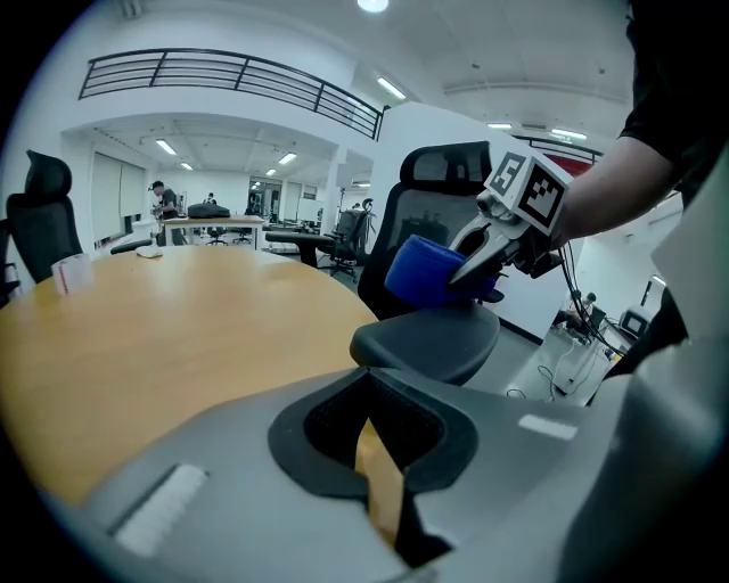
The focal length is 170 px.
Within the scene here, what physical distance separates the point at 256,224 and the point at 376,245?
1.455 meters

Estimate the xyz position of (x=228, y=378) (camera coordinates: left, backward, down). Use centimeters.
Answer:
(13.7, -13.0, 9.1)

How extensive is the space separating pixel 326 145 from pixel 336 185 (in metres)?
1.284

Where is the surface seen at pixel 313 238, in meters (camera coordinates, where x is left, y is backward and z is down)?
(0.189, -0.585, -0.170)

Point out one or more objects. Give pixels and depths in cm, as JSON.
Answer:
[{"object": "cloth", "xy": [423, 269], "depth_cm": 21.6}]

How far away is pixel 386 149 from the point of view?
3.194 metres

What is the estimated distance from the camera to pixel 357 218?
10.046 feet

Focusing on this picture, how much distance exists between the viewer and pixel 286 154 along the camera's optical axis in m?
3.447

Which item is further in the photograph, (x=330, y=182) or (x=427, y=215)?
(x=330, y=182)

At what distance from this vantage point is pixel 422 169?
52.7 cm

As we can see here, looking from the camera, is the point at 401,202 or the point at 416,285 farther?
the point at 401,202

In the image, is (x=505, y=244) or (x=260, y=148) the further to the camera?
(x=260, y=148)

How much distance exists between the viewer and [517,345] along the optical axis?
1811mm

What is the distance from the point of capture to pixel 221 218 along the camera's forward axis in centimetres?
140.5

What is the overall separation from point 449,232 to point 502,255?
344 mm

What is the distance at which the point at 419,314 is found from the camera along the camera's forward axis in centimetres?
16.6

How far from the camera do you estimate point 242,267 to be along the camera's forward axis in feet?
1.287

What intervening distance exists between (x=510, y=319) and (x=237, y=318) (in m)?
2.966
